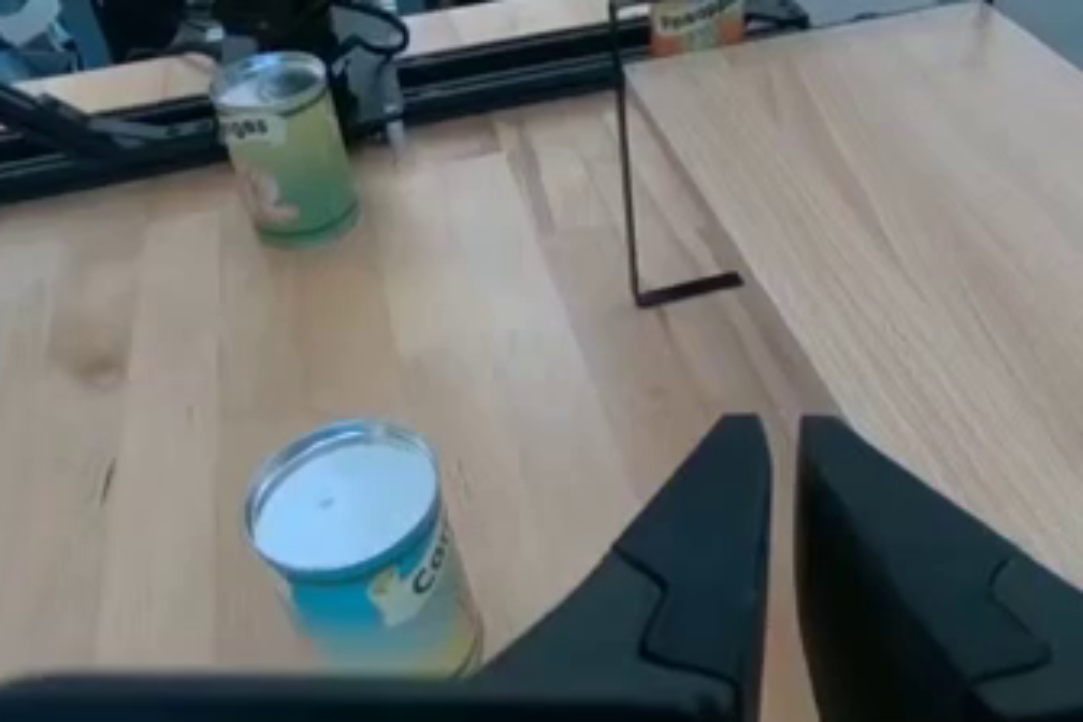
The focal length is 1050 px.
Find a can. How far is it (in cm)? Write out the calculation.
Location: (346, 526)
Edge pixels: (286, 578), (451, 534)
Span in the image = sqrt((451 - 286)^2 + (578 - 534)^2) = 171 px
Real span: about 5.7 cm
Distance from the camera = focal length * real span / span in the image = 1050 * 5.7 / 171 = 35.0 cm
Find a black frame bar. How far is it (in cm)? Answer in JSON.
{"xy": [678, 294], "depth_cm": 59.8}
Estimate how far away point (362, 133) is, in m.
0.74
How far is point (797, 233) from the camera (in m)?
0.39
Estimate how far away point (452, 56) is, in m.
0.80
